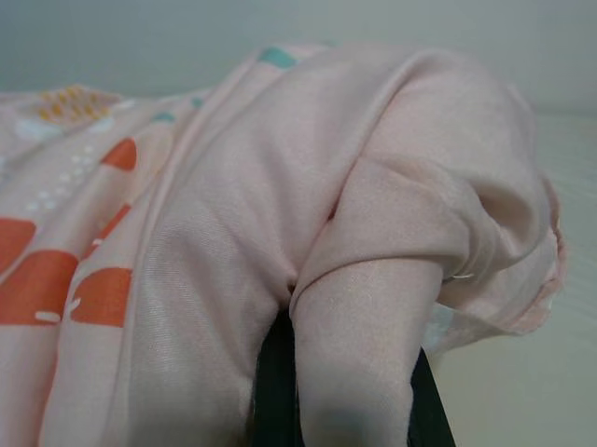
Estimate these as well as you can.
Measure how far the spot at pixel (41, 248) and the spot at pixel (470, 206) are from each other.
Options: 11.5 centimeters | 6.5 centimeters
11.5 centimeters
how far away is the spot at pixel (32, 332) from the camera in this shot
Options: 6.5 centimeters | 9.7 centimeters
9.7 centimeters
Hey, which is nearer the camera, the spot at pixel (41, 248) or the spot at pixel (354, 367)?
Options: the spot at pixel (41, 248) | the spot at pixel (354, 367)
the spot at pixel (354, 367)
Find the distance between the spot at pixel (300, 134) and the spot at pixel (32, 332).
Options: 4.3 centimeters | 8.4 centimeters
8.4 centimeters
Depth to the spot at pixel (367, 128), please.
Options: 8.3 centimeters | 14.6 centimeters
8.3 centimeters
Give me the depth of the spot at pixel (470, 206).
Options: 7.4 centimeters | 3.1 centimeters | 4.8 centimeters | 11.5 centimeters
7.4 centimeters
